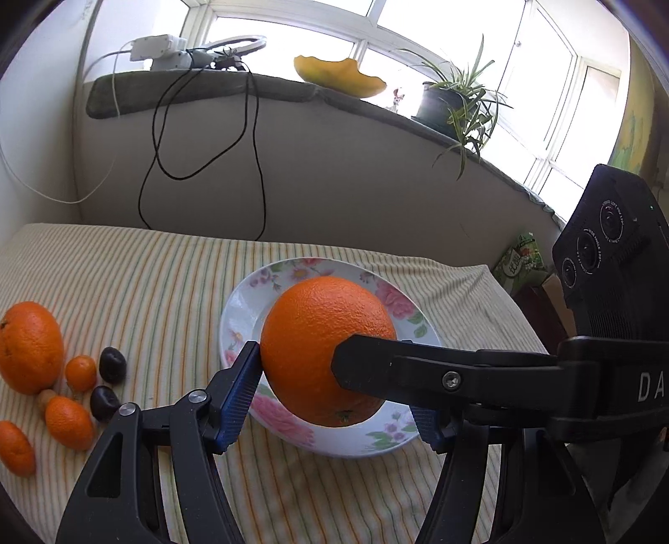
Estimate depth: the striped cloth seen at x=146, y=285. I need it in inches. approx. 7.6in
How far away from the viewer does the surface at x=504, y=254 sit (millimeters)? approx. 720mm
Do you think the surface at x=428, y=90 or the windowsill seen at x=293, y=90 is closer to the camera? the windowsill seen at x=293, y=90
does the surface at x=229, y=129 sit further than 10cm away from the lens yes
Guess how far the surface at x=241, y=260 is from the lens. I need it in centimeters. approx. 25.9cm
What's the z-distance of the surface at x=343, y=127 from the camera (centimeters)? approx. 38.8cm
